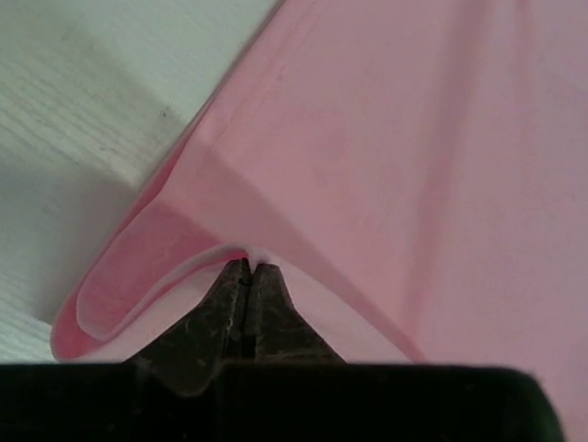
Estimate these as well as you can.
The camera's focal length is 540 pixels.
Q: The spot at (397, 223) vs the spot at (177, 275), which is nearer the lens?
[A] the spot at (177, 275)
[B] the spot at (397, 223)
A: A
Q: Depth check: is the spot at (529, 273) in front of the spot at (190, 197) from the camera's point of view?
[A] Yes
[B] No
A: B
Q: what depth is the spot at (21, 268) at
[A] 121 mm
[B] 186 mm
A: B
